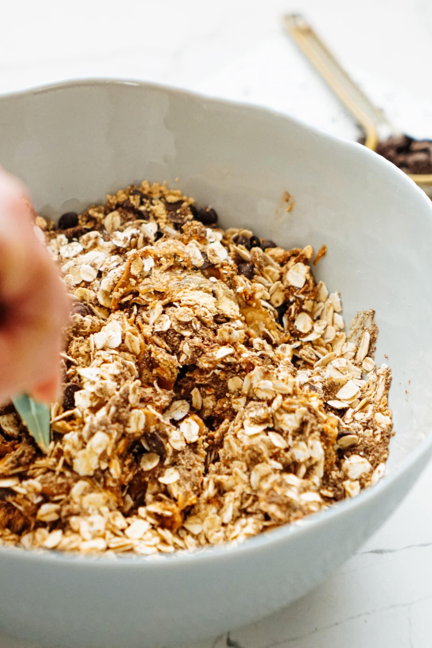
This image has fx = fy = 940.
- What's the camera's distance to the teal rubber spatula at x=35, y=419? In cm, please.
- 47.8 centimetres
